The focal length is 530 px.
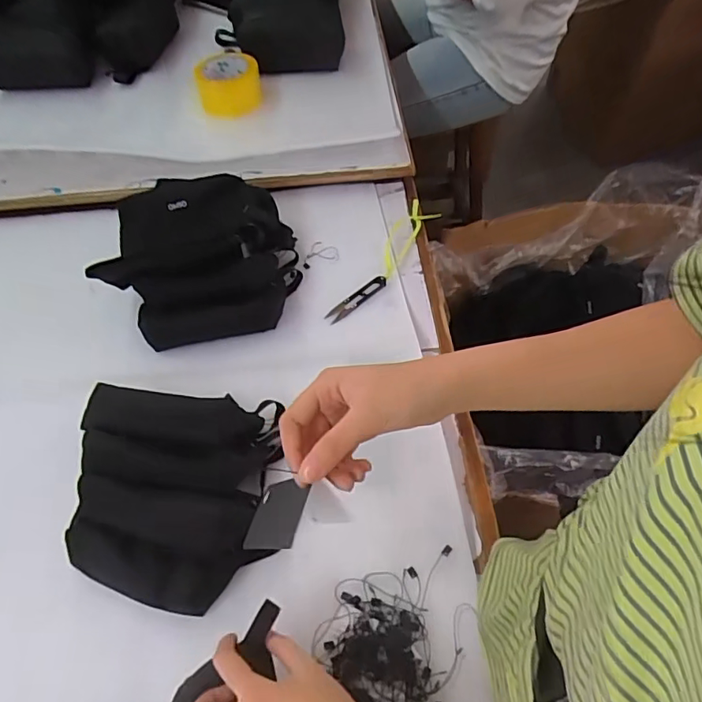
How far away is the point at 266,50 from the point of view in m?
1.01

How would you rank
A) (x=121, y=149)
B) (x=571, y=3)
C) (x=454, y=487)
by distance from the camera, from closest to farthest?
(x=454, y=487)
(x=121, y=149)
(x=571, y=3)

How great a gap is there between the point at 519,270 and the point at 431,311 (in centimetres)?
54.0

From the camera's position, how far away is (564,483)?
811mm

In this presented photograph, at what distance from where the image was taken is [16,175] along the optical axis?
32.57 inches

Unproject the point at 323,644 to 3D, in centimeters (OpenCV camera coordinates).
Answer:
(-2.6, 27.5, 49.8)

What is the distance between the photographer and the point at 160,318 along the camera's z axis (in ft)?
2.26

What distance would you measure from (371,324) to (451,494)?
0.25m

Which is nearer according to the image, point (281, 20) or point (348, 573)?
point (348, 573)

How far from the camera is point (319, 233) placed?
0.80 meters

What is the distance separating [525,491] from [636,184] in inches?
26.55

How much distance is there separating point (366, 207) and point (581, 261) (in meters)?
0.58

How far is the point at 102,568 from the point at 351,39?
1018 mm

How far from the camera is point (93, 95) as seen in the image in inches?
36.33

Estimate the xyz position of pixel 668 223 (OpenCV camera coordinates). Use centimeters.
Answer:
(68.9, -27.6, 115.0)

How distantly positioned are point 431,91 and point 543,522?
3.006ft

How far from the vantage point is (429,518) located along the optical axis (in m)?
0.56

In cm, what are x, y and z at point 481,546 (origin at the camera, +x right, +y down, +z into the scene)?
(13.6, 20.3, 55.1)

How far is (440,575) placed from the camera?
530mm

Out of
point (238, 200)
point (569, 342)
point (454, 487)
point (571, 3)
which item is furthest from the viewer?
point (571, 3)

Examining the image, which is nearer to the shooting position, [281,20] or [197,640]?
[197,640]

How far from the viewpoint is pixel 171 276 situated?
69.1cm
